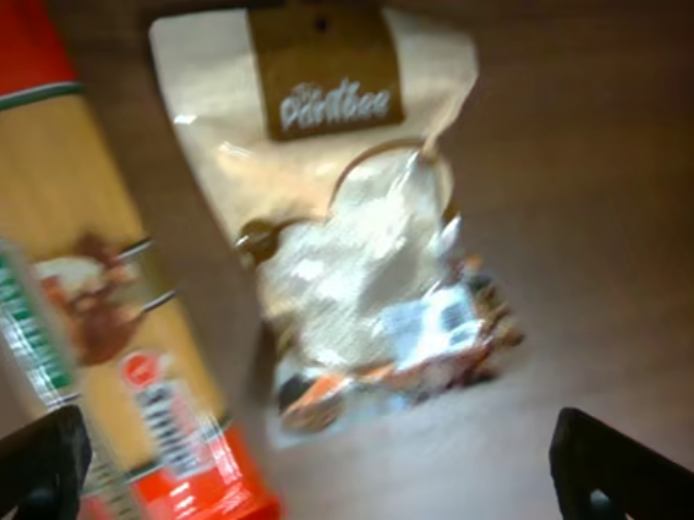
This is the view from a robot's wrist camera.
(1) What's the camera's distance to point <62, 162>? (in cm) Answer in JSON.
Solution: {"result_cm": 20.0}
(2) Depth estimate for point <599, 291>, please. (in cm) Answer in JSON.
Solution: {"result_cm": 32.4}
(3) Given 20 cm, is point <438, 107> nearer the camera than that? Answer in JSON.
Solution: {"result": false}
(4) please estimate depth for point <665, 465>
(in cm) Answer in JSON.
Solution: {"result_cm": 7.1}
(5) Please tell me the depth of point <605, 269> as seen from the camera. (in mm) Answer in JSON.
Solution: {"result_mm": 322}
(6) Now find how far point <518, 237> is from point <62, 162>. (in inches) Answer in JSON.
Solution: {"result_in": 10.0}
